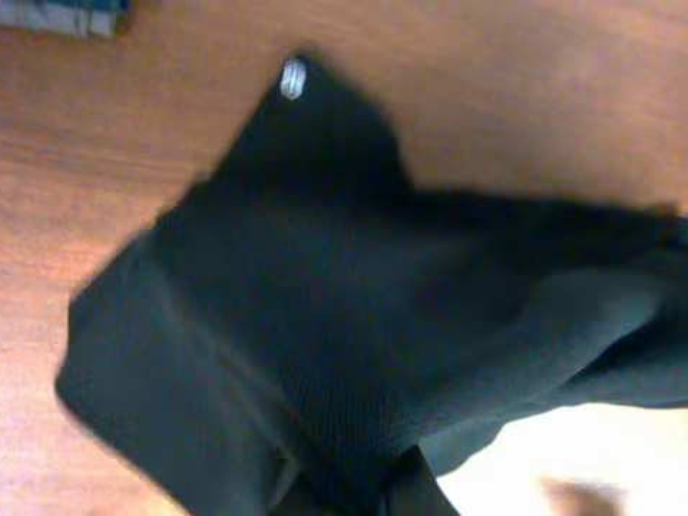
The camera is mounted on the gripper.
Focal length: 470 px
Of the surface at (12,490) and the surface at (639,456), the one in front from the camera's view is the surface at (12,490).
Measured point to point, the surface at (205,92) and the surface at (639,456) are 60.3 cm apart.
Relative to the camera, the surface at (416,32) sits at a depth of 47.6 cm.
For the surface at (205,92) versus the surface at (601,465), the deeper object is the surface at (601,465).
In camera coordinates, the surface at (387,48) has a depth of 46.7 cm.
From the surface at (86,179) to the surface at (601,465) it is 58.8 cm.
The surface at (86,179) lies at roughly 39.7 cm from the camera.
